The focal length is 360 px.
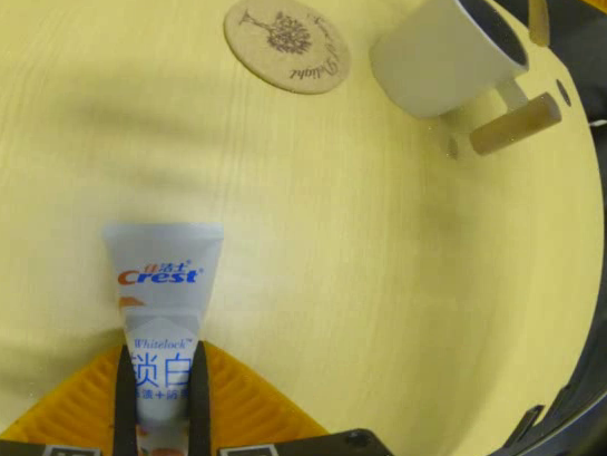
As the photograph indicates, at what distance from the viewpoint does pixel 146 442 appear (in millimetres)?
106

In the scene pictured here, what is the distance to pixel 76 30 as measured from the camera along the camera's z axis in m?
0.15

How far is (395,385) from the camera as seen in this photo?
0.23 metres

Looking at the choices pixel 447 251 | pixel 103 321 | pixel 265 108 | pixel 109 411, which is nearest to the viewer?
pixel 109 411

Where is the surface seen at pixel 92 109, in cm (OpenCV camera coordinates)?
(-10.9, -7.4, 15.7)

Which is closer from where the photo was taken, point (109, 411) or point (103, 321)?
point (109, 411)

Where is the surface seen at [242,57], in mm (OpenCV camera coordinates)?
(-30, -120, 199)

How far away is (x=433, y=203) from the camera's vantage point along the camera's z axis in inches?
10.31

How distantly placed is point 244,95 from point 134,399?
0.19 m

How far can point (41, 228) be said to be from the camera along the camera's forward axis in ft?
0.46

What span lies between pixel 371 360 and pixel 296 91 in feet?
0.66

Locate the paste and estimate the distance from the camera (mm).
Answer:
(164, 296), 125 mm

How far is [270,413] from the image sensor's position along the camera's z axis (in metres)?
0.10

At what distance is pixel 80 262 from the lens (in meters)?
0.15

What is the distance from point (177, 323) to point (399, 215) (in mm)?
171

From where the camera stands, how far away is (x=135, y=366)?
0.370 feet

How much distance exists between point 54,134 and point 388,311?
9.40 inches

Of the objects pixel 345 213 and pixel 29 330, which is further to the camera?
pixel 345 213
